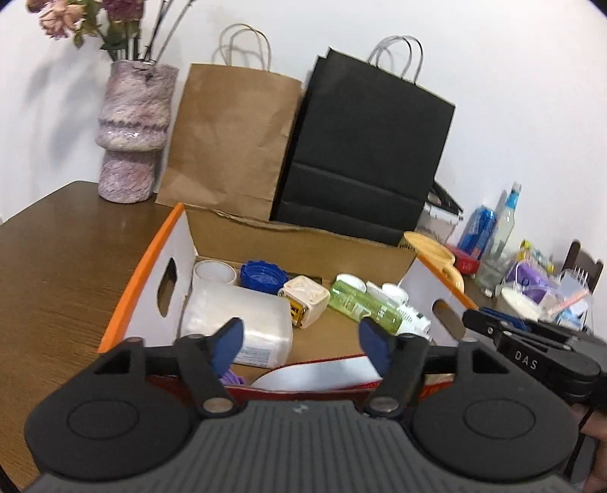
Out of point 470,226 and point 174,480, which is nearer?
point 174,480

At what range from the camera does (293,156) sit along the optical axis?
42.8 cm

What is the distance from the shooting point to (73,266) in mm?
239

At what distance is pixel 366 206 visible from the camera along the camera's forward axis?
47.1 centimetres

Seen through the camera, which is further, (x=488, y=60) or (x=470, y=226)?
(x=470, y=226)

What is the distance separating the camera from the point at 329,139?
0.417 meters

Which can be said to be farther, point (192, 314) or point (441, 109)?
point (441, 109)

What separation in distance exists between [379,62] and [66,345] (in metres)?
0.638

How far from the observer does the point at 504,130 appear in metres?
0.538

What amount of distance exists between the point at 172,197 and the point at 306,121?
0.261m

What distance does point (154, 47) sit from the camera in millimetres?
378

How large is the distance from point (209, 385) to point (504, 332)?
20.3 cm

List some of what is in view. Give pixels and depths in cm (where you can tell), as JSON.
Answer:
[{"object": "white jug", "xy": [235, 311]}, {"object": "blue cap", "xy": [264, 277], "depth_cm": 30.6}, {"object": "pink vase", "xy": [131, 129], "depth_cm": 35.1}, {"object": "cream cube", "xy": [305, 300], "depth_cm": 27.1}, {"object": "green bottle", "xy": [360, 303], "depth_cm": 31.4}, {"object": "black paper bag", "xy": [364, 152], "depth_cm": 43.1}]

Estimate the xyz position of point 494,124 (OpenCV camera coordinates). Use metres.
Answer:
(0.474, -0.318, 0.530)

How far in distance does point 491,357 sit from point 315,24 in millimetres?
572

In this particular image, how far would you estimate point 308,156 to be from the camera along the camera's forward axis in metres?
0.425

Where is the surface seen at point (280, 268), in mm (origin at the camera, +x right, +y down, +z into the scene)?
(-27, 19, 351)

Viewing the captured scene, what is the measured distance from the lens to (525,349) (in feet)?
0.458
